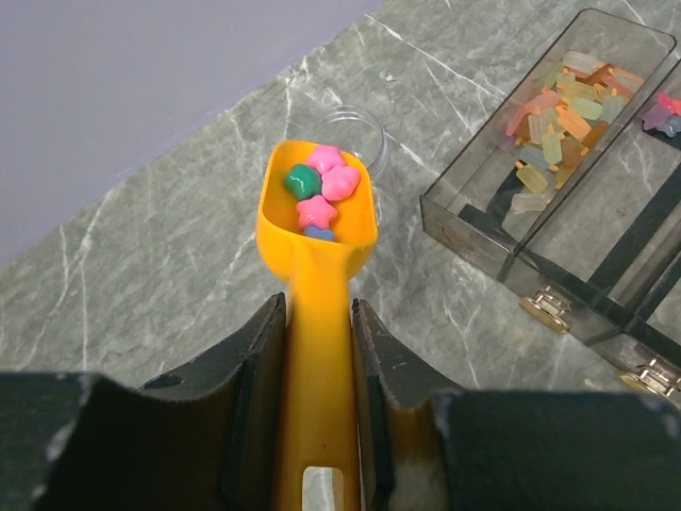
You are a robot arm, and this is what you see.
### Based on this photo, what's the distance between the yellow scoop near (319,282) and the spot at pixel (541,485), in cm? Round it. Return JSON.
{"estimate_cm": 12}

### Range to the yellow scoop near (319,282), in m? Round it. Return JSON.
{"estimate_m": 0.15}

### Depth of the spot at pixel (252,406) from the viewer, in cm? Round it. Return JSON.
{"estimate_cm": 8}

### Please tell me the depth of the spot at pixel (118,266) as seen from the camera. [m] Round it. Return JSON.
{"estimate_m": 0.43}

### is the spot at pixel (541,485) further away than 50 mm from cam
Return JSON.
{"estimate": false}

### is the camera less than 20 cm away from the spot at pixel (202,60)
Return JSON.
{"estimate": false}

